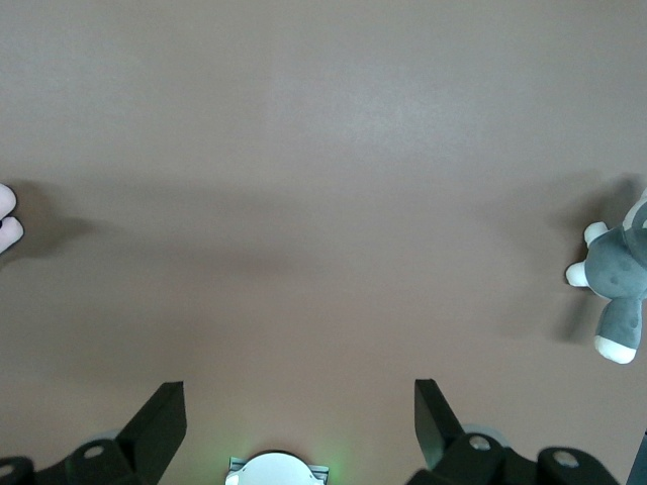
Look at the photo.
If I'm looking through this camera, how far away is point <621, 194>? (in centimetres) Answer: 62.5
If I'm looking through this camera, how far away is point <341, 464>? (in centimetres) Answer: 73.4
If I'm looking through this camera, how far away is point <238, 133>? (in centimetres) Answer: 59.0
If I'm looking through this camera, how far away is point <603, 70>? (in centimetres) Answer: 58.0
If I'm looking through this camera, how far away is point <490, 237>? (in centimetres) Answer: 63.7
